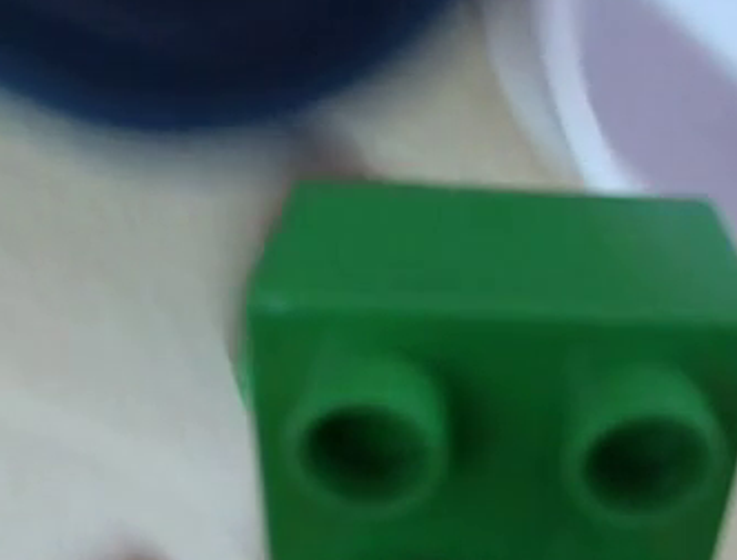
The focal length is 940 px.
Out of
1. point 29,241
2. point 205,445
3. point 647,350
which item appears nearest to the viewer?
point 647,350

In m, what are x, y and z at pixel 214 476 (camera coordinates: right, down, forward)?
(-0.037, 0.047, 0.218)

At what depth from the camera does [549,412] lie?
0.053 m

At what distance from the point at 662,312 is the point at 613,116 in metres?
0.176

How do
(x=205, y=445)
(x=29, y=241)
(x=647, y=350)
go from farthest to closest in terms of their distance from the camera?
(x=205, y=445) → (x=29, y=241) → (x=647, y=350)

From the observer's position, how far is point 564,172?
22.0 centimetres

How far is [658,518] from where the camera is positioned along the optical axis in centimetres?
5.2

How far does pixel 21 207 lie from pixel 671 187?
15.5cm

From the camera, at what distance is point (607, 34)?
209 millimetres

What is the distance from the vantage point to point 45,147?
19.1 centimetres

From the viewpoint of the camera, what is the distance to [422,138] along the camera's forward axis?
0.209 meters

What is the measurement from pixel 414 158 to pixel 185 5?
0.203 ft

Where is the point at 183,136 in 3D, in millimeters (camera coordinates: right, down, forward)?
(-27, -20, 134)

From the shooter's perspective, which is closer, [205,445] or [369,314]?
[369,314]

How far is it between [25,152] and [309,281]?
0.156 m

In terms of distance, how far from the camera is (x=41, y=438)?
0.207 m

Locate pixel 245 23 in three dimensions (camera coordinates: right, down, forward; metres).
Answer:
(-0.026, -0.052, 0.188)

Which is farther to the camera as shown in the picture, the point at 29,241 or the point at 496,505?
the point at 29,241

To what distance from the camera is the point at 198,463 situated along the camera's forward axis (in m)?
0.217

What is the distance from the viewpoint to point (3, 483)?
20.7 cm

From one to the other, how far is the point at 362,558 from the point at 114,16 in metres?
0.154

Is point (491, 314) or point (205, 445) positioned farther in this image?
point (205, 445)
